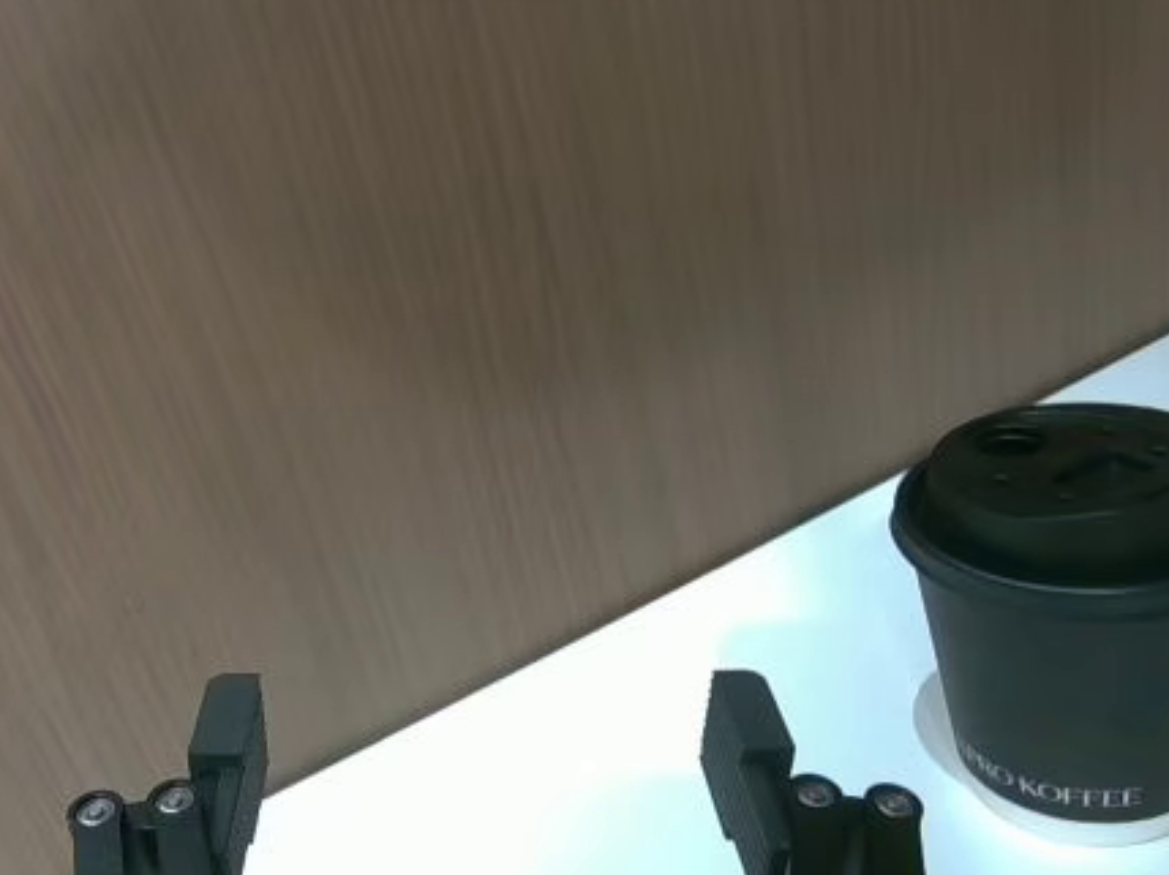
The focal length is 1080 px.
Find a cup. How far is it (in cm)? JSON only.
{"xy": [1088, 543], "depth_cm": 25.4}
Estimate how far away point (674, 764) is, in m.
0.376
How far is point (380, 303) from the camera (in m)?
0.377
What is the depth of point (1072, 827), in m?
0.295
